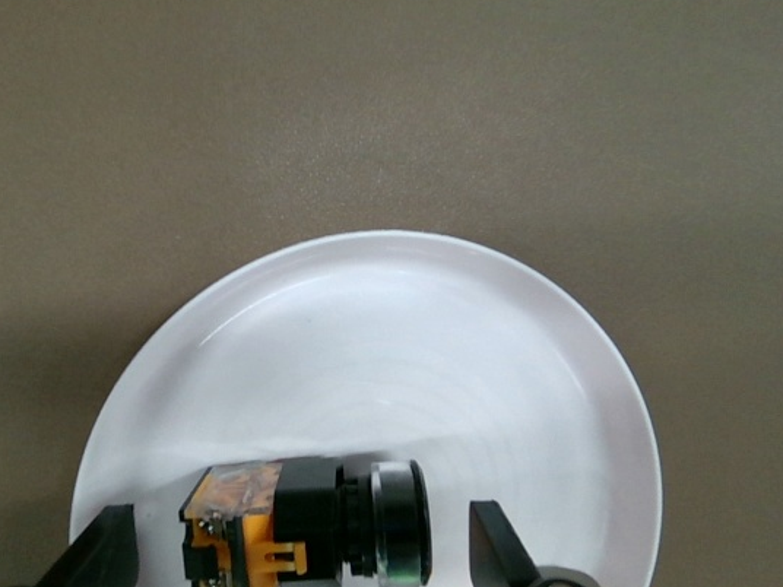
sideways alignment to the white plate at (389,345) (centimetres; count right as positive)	+3
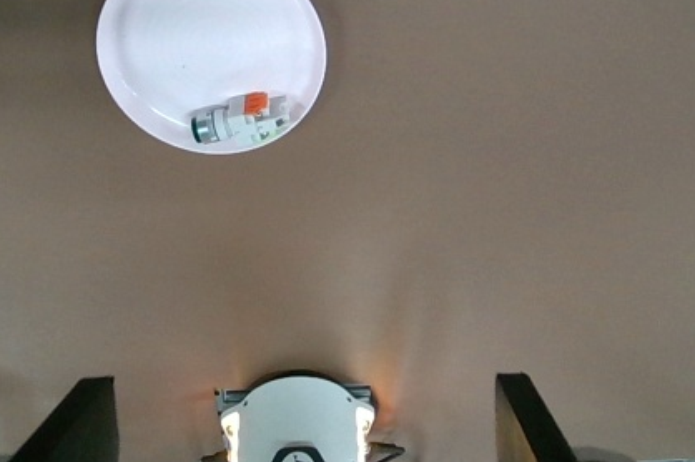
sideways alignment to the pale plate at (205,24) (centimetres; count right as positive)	-10
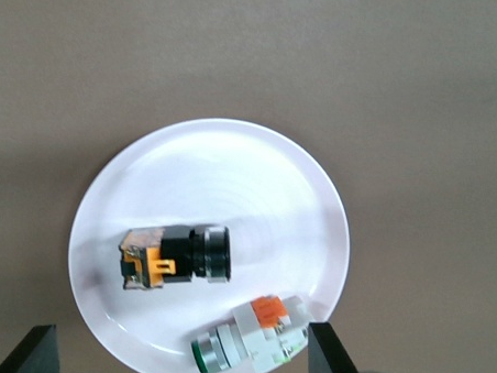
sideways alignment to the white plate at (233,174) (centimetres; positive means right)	+3
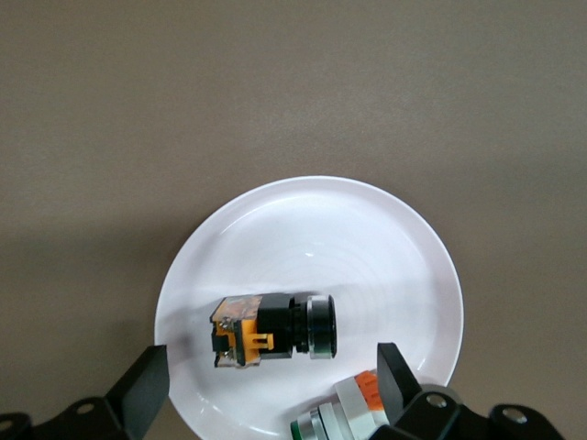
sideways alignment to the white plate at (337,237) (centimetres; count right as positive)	+4
